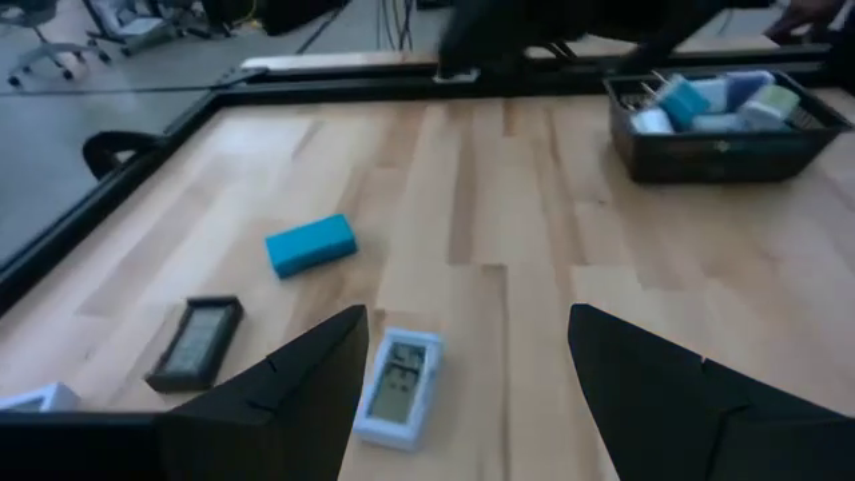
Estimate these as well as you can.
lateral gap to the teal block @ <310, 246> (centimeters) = 9.9 to the left
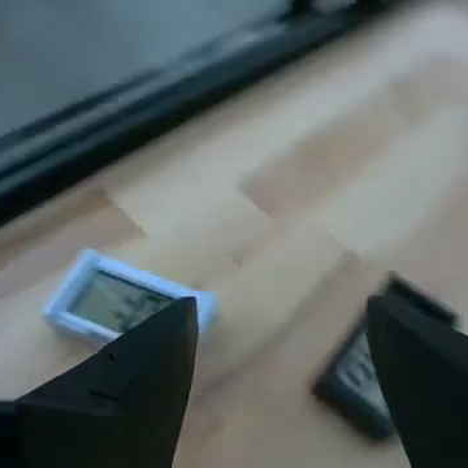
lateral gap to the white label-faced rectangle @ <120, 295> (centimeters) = 6.2 to the left
